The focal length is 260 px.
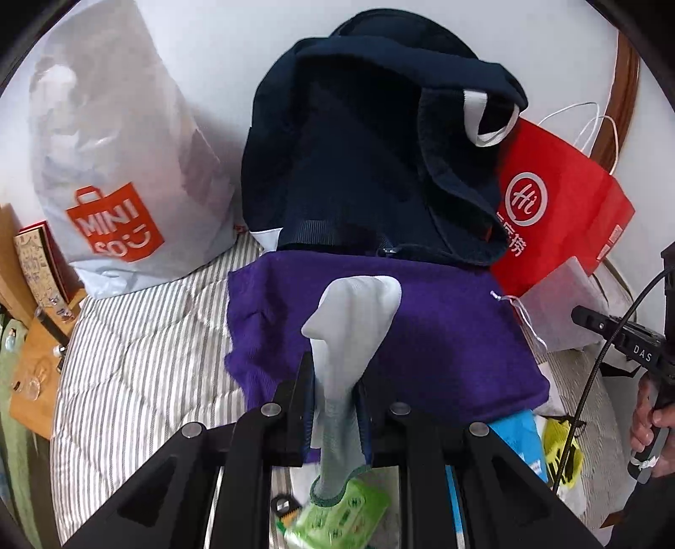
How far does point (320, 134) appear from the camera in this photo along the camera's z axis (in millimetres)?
280

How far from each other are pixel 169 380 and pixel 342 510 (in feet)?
0.637

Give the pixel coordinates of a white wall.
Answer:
[220, 54]

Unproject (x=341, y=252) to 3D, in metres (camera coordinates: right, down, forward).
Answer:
(0.009, -0.048, 0.305)

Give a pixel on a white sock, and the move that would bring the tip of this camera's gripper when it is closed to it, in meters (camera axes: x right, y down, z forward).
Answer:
(350, 324), offset (0.007, -0.022, -0.021)

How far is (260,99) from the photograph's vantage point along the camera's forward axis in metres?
0.228

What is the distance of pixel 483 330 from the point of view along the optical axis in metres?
0.309

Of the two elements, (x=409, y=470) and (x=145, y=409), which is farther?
(x=145, y=409)

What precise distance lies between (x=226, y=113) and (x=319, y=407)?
37.1 centimetres

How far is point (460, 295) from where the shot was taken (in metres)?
0.337

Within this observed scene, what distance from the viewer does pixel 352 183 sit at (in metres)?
0.319

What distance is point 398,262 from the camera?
31.3cm

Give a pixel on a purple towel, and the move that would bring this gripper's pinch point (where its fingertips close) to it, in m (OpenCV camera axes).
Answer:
(443, 338), offset (0.133, 0.019, 0.159)

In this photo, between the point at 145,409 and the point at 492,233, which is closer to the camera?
the point at 145,409

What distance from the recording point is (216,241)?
0.979ft

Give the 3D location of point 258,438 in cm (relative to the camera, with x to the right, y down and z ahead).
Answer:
(-2.1, 4.1, 6.4)

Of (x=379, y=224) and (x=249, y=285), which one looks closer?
(x=249, y=285)

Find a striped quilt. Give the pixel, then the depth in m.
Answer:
(138, 364), 0.206 m

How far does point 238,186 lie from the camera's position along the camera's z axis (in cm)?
30.1

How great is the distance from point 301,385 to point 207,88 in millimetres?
379

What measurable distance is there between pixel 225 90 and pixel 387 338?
383 millimetres
